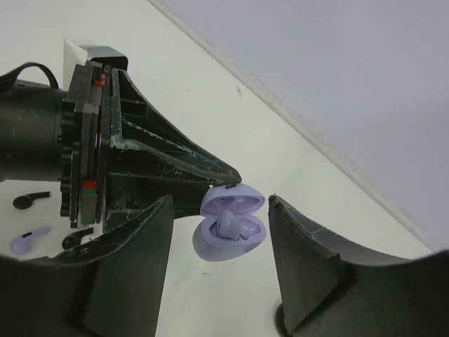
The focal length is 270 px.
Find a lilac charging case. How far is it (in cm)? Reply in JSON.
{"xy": [239, 201], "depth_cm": 17.2}
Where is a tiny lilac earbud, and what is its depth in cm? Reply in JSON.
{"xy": [21, 246], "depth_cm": 24.0}
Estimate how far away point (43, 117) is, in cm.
14.4
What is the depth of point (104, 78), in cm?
19.3
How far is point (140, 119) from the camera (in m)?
0.184
